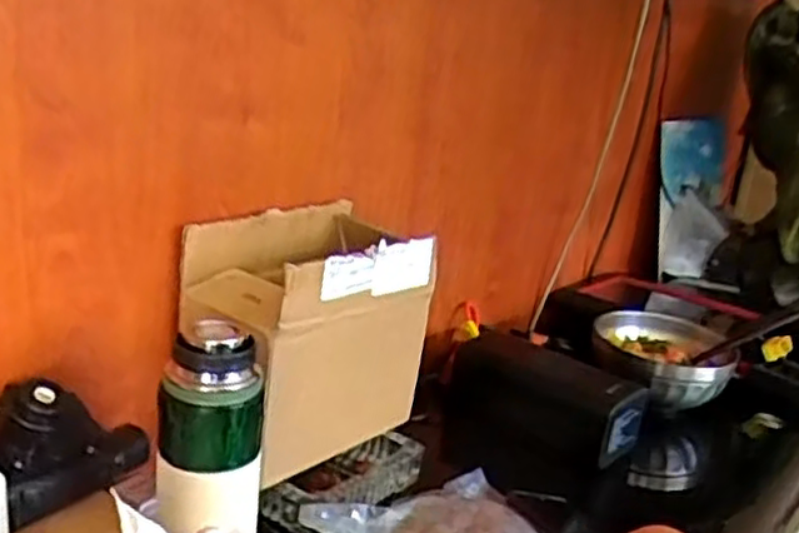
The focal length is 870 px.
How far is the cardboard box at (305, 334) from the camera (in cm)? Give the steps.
Endpoints: (267, 209), (265, 488)
Physical span ≈ 23.5 cm
Span in the image = √((267 − 265)² + (488 − 209)²) = 279 px
Depth = focal length × physical span ÷ span in the image = 870 × 23.5 ÷ 279 = 73.3 cm
